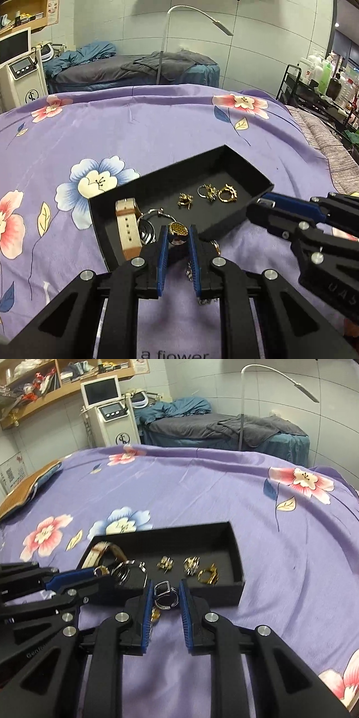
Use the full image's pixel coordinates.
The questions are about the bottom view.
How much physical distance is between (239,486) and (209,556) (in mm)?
198

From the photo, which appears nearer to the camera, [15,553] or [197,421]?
[15,553]

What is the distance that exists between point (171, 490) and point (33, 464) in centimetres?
193.2

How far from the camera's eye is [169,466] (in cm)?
48.3

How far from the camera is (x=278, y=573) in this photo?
18.3 cm

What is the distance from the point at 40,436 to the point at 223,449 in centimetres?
181.9

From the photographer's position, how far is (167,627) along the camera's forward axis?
166mm

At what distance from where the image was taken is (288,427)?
70.1 centimetres

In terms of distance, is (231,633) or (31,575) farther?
(31,575)

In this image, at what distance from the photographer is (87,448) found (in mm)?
1564

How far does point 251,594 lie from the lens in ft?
0.57

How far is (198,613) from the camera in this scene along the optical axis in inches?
3.40

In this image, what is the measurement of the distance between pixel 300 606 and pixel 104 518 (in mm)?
373

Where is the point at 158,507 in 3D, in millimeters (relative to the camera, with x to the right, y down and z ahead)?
(-42, -62, 343)

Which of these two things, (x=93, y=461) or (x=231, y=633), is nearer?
(x=231, y=633)

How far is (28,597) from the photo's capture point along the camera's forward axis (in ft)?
0.67

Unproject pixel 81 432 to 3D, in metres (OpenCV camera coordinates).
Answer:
(-1.037, -1.169, 1.419)
